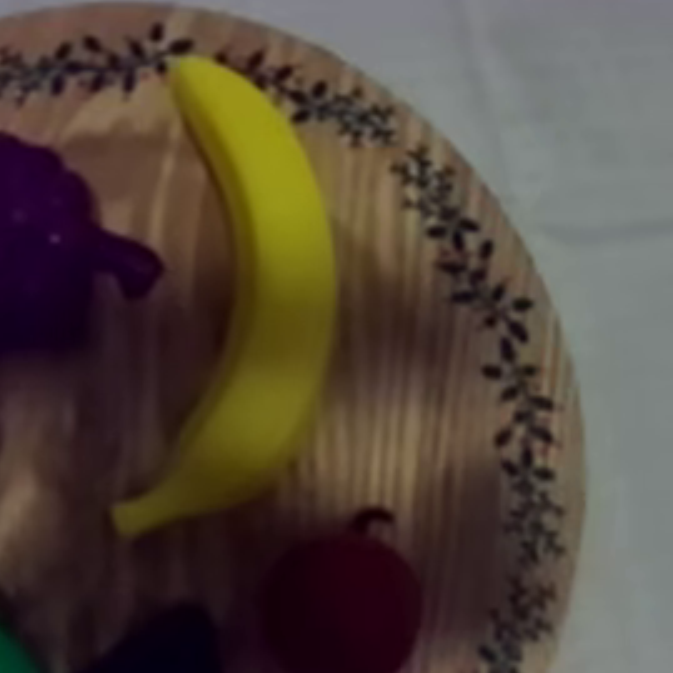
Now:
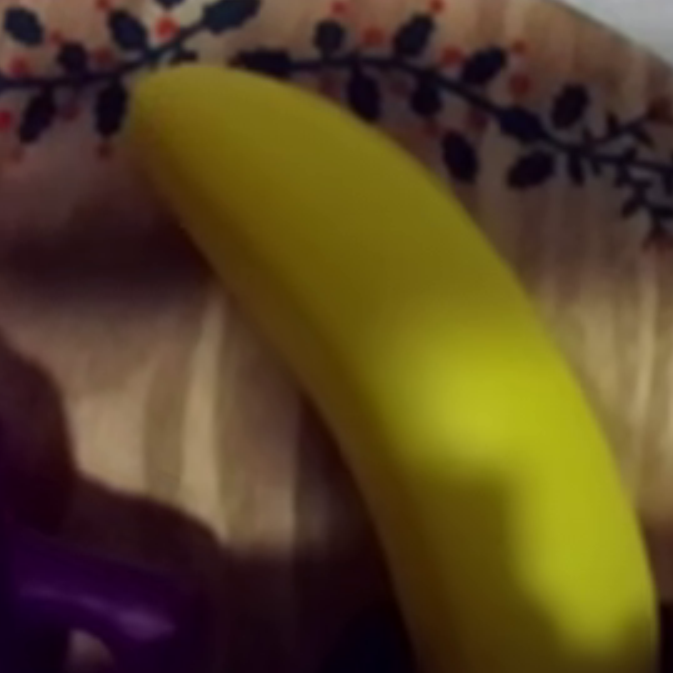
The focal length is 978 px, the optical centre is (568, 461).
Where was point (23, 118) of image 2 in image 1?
[91, 83]
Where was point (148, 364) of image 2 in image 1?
[138, 187]
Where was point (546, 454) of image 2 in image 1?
[297, 197]
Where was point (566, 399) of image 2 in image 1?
[306, 180]
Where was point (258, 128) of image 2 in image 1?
[198, 85]
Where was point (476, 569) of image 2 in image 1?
[270, 237]
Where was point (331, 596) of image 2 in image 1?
[208, 289]
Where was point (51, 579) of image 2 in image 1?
[105, 241]
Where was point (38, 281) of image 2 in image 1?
[93, 150]
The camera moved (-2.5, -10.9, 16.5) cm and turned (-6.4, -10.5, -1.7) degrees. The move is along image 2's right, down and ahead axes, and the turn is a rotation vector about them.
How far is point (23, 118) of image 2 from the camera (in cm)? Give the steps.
In image 1: (91, 83)
Lens distortion: too large to triangulate
Depth by eye ≈ 11.3 cm
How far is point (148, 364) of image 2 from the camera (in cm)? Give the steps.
In image 1: (138, 187)
Lens distortion: too large to triangulate
Depth by eye ≈ 12.4 cm
